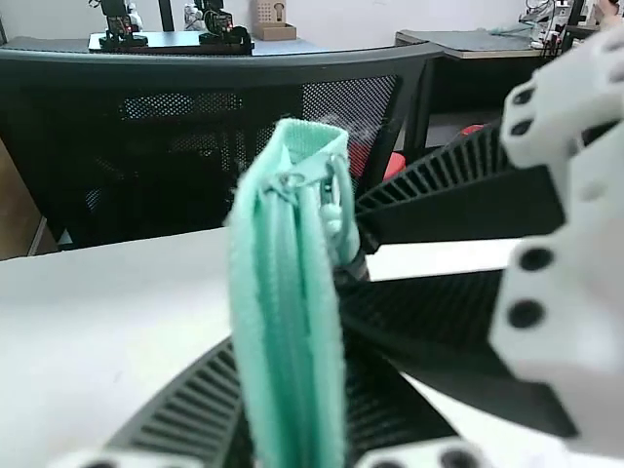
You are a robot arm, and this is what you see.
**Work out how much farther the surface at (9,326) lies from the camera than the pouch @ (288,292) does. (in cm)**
28.9 centimetres

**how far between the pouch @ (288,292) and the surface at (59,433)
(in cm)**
28.3 centimetres

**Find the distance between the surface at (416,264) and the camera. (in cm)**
45.9 centimetres

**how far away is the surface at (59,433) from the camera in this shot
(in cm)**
29.2 centimetres

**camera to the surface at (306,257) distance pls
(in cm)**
9.6 centimetres

